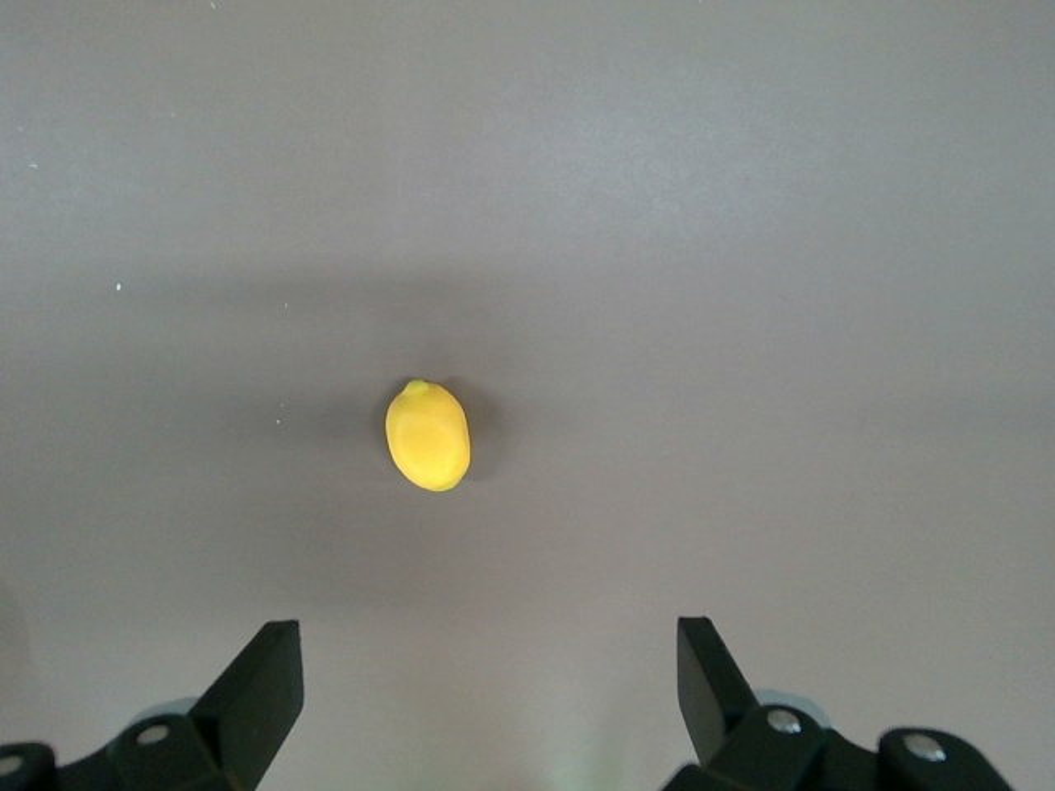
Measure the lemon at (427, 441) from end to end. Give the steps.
Physical size ≈ 8.2 cm
Opposite edges: (427, 383), (427, 488)
Size in the image = 488 - 383 = 105 px
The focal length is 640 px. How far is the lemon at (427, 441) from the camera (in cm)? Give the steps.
Depth = focal length * physical size / size in the image = 640 * 8.2 / 105 = 50.0 cm
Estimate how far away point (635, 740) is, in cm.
62.7
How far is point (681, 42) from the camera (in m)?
0.455
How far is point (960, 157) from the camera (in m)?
0.477
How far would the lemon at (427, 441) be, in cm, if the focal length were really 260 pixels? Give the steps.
Depth = focal length * physical size / size in the image = 260 * 8.2 / 105 = 20.3 cm
